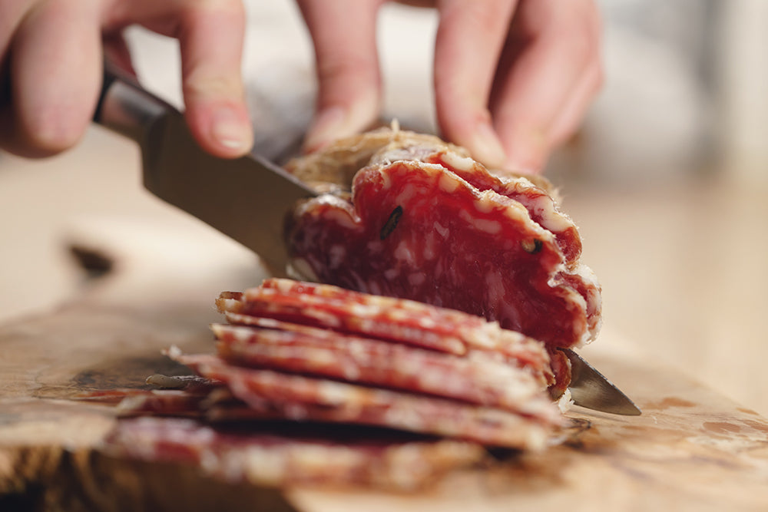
The camera sees the whole salami chunk located at (450, 242) at a depth of 0.25 m.
The camera sees the salami slice located at (379, 404) at a depth of 0.19 m.
The camera sees pixel (452, 47) at a depth of 0.34 m.
The camera sees pixel (270, 232) at a depth of 0.29 m.
The camera sees pixel (496, 434) at a depth of 0.20 m.
